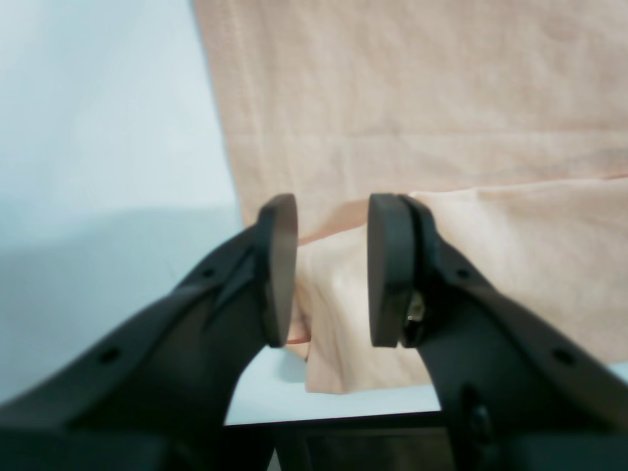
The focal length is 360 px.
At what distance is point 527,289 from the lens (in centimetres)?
16.3

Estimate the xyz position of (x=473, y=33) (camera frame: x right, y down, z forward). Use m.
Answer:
(0.066, -0.083, 0.142)

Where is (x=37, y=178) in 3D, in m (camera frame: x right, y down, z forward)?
(-0.161, -0.033, 0.219)

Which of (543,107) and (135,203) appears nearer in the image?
(543,107)

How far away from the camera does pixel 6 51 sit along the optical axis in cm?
20.2

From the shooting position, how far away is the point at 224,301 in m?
0.080

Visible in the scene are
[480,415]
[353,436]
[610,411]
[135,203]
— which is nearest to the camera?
[610,411]

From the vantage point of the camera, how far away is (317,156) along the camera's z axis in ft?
0.553

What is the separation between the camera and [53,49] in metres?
0.193

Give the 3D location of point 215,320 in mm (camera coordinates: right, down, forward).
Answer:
(-21, 18, 78)

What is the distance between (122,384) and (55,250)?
0.216 m

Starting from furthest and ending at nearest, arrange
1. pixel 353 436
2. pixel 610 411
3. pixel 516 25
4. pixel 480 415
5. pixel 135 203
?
pixel 353 436 → pixel 135 203 → pixel 516 25 → pixel 480 415 → pixel 610 411

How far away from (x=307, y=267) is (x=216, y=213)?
0.185 ft

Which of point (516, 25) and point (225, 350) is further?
point (516, 25)

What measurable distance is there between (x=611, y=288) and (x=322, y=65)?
16.8 cm

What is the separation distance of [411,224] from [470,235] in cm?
8.8

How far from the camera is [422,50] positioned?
148 mm

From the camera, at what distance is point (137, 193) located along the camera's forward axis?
202 millimetres

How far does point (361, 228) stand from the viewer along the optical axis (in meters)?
0.173

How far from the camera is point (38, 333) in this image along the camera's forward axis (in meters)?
0.254

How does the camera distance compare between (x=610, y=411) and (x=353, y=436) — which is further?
(x=353, y=436)

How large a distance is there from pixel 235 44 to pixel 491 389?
169mm

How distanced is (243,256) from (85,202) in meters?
0.168
